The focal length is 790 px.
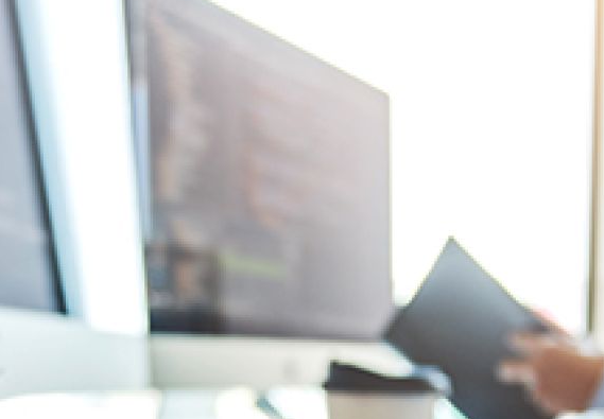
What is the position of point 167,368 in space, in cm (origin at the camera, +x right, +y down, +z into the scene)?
(-14, 17, 84)

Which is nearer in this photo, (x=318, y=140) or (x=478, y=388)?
(x=478, y=388)

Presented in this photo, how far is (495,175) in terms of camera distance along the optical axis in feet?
3.64

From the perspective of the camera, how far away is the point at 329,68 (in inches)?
36.1

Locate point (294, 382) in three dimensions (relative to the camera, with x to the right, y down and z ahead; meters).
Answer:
(-0.01, 0.19, 0.85)

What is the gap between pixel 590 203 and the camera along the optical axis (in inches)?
77.0

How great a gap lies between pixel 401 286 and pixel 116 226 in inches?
13.4

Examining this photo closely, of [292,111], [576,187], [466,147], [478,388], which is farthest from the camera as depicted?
[576,187]

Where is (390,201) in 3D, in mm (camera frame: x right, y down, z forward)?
(109, -10, 976)

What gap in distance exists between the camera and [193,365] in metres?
0.79

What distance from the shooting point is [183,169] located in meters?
0.72

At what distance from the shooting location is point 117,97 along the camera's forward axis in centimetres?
90

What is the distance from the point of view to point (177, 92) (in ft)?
2.32

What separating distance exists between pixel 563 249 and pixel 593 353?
2.21 ft

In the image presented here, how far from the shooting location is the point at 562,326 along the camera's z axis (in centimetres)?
99

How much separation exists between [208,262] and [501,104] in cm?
59

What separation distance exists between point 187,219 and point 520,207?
2.24 feet

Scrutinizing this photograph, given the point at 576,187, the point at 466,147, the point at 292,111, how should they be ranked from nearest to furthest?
the point at 292,111 < the point at 466,147 < the point at 576,187

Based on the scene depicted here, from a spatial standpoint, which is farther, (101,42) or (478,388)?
(101,42)

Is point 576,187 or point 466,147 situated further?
point 576,187

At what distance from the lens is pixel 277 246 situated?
82 centimetres

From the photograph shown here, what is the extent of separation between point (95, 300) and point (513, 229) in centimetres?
66

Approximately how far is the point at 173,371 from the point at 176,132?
272 mm
